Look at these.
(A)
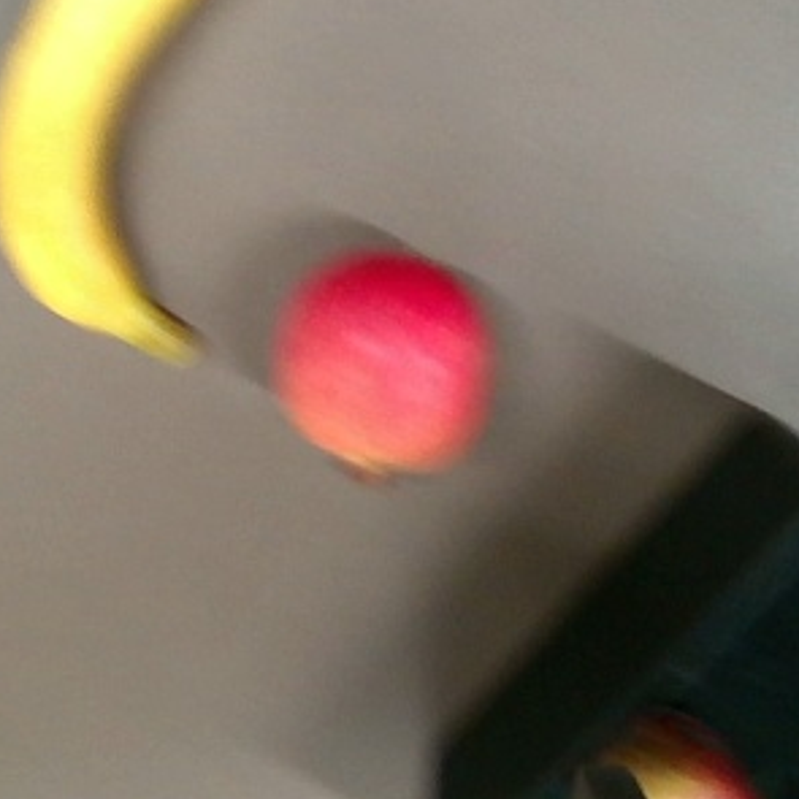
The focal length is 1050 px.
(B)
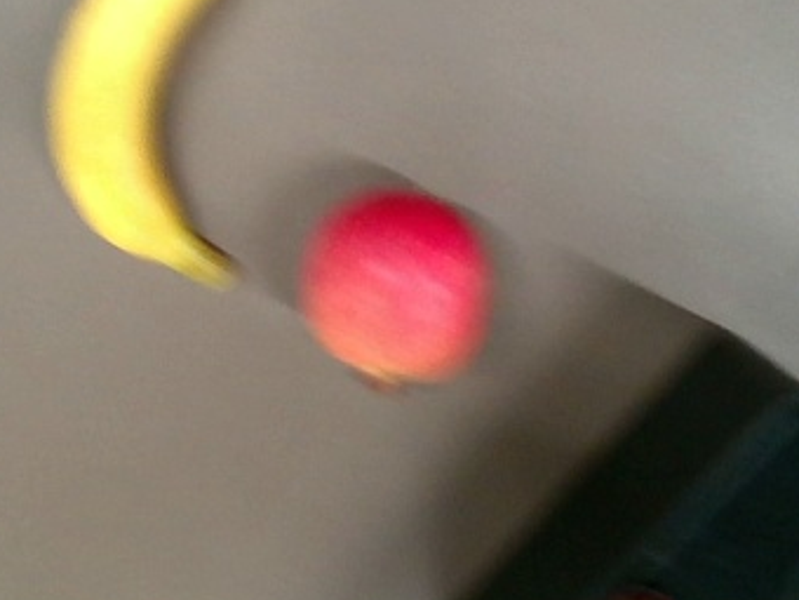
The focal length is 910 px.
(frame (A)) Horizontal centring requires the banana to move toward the right.
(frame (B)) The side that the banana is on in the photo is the left.
